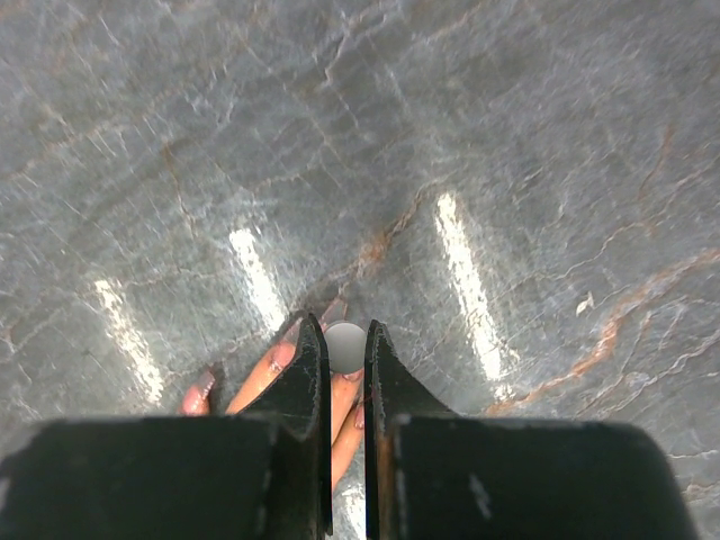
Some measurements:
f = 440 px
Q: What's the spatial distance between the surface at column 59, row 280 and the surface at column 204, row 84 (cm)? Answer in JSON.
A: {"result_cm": 12}
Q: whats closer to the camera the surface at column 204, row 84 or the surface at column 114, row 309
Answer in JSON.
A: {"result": "surface at column 204, row 84"}
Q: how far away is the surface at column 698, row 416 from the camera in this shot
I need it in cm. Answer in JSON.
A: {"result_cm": 21}
